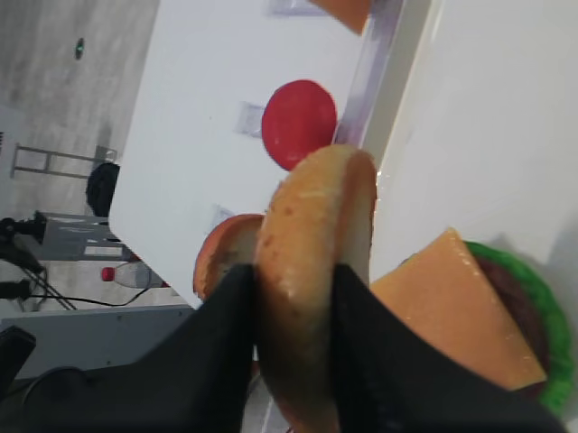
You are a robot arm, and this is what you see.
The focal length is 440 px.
<question>Does the surface at (x=523, y=221) appear closer to the camera than the surface at (x=433, y=94) in this picture? Return a boolean.</question>
<answer>true</answer>
<question>Say how far the surface at (x=503, y=62) is from the surface at (x=99, y=79). (in inches) Just the number.</question>
<answer>112.5</answer>
<question>How much greater is the camera distance to the surface at (x=133, y=94) than to the surface at (x=503, y=62), in inches? Just the number.</question>
<answer>83.5</answer>
<question>Distance of the surface at (x=455, y=204) from camera < 20in? Return a boolean.</question>
<answer>true</answer>
